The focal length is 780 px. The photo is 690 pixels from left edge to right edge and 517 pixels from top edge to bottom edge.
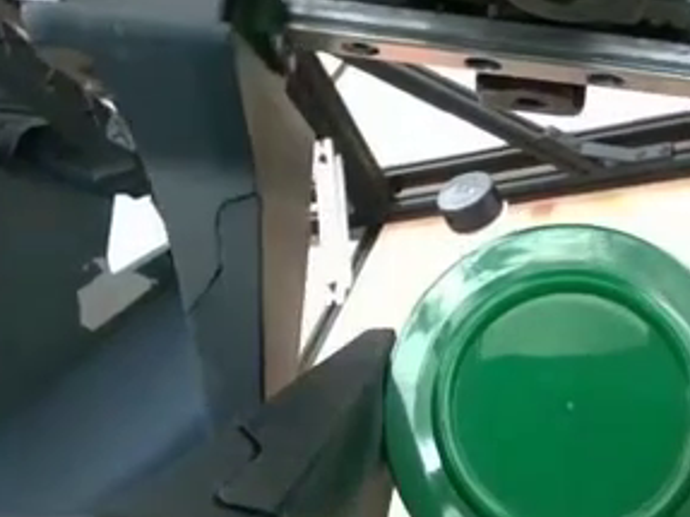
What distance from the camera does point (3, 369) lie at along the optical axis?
1.434 m

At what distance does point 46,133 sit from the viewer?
1.313 m

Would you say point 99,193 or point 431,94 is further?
point 99,193

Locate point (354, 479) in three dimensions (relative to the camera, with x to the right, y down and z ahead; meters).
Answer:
(0.001, 0.022, 0.079)

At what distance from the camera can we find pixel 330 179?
2.400 feet

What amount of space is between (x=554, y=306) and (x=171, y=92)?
60mm

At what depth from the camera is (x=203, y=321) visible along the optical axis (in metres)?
0.118

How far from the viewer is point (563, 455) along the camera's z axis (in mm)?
86

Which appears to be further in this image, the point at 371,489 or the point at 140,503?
the point at 371,489

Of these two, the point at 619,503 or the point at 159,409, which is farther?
the point at 159,409

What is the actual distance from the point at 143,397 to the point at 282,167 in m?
1.284

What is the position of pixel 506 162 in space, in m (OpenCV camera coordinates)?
(0.155, -0.092, 0.728)

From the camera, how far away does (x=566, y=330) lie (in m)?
0.089

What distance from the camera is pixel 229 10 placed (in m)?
0.109

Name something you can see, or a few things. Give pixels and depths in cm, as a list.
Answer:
- lid [570,407]: 8.7 cm

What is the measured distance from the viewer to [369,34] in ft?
0.401

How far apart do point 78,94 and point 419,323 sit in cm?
79.3

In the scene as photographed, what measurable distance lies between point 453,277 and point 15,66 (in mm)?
786
